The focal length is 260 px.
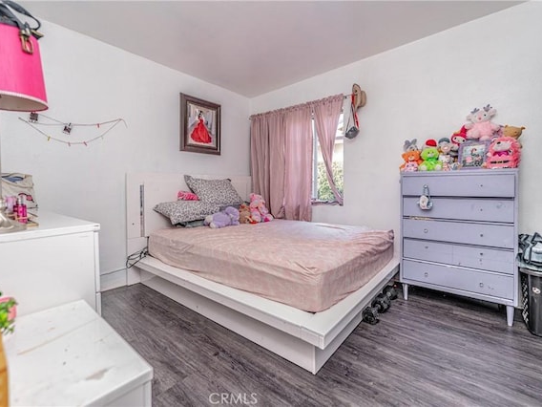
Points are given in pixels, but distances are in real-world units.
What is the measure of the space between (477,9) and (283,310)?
2792 millimetres

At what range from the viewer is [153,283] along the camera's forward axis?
2628mm

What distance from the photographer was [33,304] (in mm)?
896

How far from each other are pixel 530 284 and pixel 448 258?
1.57 ft

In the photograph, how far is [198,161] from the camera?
338cm

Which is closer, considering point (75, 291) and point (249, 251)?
point (75, 291)

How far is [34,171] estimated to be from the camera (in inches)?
86.6

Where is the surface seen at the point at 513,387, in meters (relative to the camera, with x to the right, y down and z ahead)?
(1.21, 0.91, 1.26)

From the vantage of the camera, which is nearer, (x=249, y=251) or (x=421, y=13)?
(x=249, y=251)

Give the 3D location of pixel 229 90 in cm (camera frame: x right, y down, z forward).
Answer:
(-58, -160, 370)

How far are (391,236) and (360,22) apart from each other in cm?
195

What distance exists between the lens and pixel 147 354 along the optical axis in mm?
1565

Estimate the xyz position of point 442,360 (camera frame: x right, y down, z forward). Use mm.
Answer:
(985, 901, 1470)

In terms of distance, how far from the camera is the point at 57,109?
90.0 inches

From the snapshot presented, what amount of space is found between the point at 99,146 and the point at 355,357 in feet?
9.11

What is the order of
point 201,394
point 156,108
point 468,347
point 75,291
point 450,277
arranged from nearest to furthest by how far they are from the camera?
point 75,291, point 201,394, point 468,347, point 450,277, point 156,108

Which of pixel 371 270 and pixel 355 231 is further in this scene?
pixel 355 231

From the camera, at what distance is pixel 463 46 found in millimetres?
2291

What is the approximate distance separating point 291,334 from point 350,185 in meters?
2.05

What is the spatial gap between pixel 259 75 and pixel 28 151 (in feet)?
7.95

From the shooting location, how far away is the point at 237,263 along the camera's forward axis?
176 cm

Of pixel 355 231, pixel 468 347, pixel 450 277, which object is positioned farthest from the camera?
pixel 355 231

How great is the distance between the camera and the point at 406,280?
225 cm
